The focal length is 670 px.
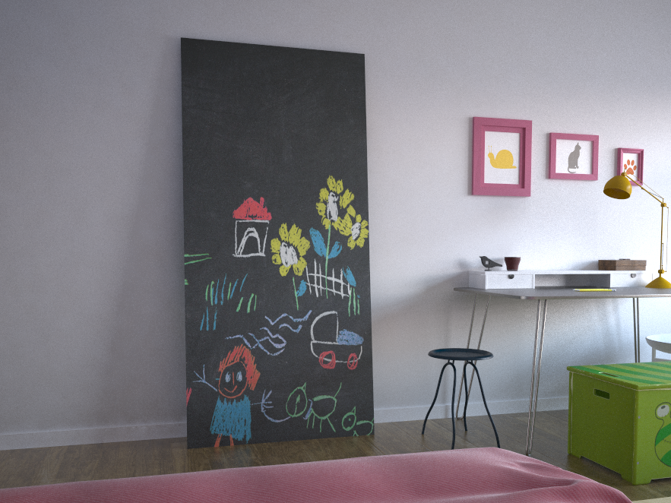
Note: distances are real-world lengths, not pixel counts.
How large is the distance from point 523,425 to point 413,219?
130cm

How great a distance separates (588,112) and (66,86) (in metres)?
2.92

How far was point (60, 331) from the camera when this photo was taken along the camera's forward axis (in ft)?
10.8

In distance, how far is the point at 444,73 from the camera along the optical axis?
3.82 meters

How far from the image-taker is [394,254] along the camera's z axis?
12.3 ft

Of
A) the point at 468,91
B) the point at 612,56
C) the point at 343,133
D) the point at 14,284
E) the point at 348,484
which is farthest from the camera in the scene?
the point at 612,56

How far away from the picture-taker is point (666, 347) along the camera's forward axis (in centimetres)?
366

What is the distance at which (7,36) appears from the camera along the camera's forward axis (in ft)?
10.6

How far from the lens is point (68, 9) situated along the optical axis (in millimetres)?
3297

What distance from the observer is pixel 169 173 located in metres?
3.42

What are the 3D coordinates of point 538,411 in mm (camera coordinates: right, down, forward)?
(1220, 961, 3985)

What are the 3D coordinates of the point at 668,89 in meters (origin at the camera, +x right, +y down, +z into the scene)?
(2.07, -1.01, 4.24)

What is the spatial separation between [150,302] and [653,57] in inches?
131

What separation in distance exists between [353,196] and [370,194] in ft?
0.55

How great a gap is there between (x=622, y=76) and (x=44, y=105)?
328cm

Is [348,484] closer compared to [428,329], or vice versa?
[348,484]

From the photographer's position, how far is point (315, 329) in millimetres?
3442

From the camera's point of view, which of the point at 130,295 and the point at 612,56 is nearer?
the point at 130,295

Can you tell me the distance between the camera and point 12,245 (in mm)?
3223

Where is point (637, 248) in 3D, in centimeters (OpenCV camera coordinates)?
(188, -2, 418)

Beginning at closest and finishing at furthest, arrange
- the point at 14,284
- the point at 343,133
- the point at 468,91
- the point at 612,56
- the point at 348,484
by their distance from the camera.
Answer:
1. the point at 348,484
2. the point at 14,284
3. the point at 343,133
4. the point at 468,91
5. the point at 612,56

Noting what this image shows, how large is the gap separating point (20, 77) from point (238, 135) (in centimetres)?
104

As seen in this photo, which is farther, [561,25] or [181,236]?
[561,25]
